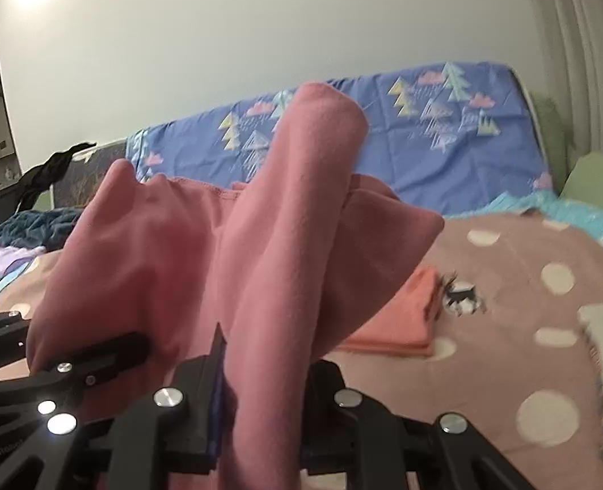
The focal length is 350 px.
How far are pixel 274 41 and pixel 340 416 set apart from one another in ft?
4.379

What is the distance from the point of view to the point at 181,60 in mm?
1209

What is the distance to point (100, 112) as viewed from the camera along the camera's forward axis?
4.391 ft

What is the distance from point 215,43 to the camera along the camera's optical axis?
117.0 cm

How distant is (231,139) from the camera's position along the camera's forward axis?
1131mm

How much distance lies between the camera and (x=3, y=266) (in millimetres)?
782

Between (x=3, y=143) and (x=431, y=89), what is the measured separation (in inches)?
172.00

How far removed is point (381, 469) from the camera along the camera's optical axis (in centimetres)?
5.9

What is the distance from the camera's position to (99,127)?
1365mm

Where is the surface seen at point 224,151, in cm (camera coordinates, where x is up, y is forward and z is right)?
(32.0, 113.6, -25.5)

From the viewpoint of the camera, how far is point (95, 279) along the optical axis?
14.3cm

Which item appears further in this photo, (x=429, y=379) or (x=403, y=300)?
(x=403, y=300)

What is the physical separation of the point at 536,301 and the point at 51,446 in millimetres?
618

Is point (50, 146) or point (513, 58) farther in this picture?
point (50, 146)

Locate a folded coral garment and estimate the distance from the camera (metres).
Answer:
[397, 320], 0.429 metres

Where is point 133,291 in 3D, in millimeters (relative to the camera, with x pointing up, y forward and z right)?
(-22, 149, -78)

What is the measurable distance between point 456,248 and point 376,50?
0.852 meters

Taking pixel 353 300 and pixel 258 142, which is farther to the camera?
pixel 258 142
